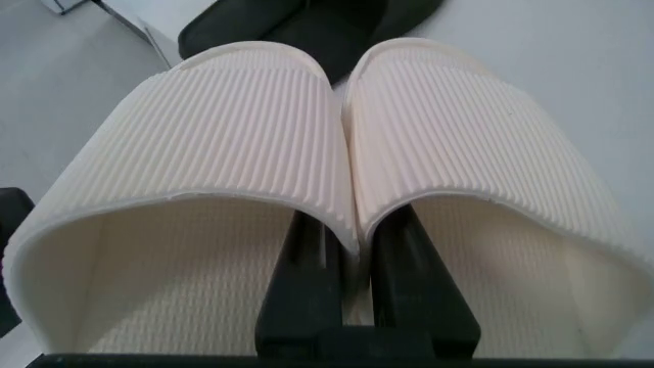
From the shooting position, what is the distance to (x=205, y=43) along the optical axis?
32.5cm

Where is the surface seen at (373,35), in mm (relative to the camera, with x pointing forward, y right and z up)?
(300, 44, 134)

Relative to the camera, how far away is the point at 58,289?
10.7cm

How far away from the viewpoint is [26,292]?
9.6cm

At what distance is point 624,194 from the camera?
236 mm

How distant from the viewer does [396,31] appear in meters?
0.310

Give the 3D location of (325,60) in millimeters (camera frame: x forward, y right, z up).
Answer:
(295, 1, 109)

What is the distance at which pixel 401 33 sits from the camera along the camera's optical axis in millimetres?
315

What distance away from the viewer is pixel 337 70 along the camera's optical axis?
29.2 cm

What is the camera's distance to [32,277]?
0.097 m

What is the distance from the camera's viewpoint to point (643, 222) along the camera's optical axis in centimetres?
22.4
